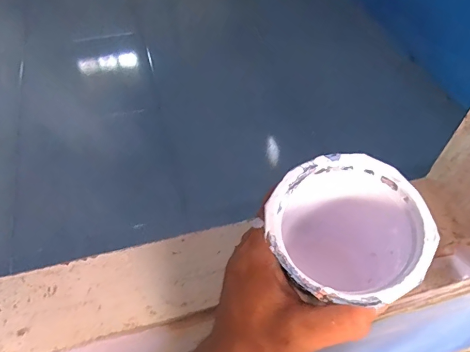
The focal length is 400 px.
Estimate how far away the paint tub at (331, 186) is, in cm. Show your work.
Opposite edges: (264, 234), (439, 235)
True size ≈ 11.3 cm
Size in pixels = √((439 - 264)² + (235 - 234)²) = 175 px
Depth = focal length × true size / size in pixels = 400 × 11.3 / 175 = 25.8 cm
